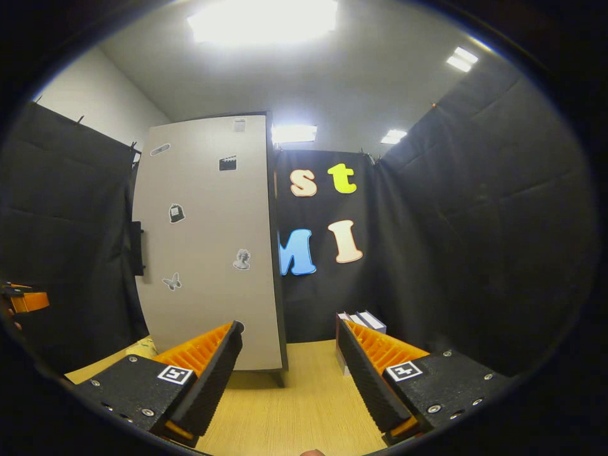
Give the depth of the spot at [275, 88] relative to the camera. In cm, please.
approx. 61.2 centimetres
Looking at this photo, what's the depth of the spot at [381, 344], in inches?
approx. 3.7 inches
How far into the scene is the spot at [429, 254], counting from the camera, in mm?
approx. 316 millimetres
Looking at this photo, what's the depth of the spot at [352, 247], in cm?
approx. 43.6 centimetres
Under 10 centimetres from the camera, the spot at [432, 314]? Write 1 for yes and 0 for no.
0
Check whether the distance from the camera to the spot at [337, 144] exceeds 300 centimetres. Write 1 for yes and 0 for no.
0
